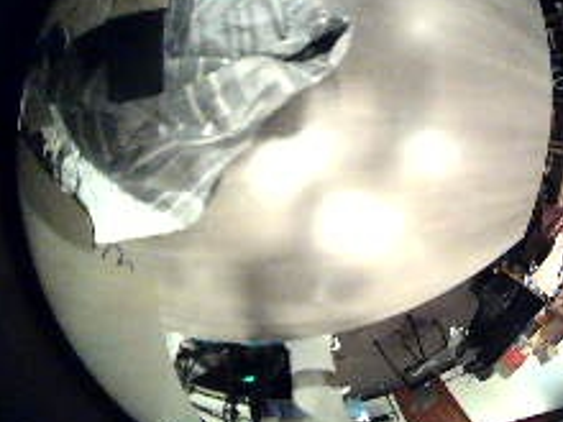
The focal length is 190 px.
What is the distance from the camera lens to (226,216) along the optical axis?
25.6 centimetres

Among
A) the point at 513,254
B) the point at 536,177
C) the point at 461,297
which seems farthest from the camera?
the point at 461,297

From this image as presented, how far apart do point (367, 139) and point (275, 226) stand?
6.08 inches

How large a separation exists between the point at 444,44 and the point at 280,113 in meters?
0.232

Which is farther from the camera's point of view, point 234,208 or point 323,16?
point 234,208

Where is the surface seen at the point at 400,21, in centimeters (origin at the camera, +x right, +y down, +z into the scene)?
(11.7, -21.7, 11.9)

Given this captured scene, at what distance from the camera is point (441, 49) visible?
121mm

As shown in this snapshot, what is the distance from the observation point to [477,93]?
0.132m

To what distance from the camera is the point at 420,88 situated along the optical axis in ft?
0.495

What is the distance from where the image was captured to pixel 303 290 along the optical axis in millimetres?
298

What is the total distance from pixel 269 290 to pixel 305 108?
0.259 meters

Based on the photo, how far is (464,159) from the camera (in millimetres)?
179

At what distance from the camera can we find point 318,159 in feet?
0.687

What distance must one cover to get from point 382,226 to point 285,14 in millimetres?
280

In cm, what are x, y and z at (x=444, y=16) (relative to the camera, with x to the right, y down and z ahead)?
(18.3, -24.5, 9.6)

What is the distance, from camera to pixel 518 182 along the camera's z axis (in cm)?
17.5

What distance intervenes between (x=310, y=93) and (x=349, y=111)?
0.047 metres

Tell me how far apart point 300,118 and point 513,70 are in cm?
37.0

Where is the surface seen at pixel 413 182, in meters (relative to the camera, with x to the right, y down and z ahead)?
(0.165, -0.029, 0.205)

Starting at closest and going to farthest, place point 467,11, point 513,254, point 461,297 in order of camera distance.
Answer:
point 467,11
point 513,254
point 461,297

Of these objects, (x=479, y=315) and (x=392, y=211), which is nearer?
(x=392, y=211)

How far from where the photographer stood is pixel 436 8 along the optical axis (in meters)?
0.094

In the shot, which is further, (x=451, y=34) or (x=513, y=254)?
(x=513, y=254)
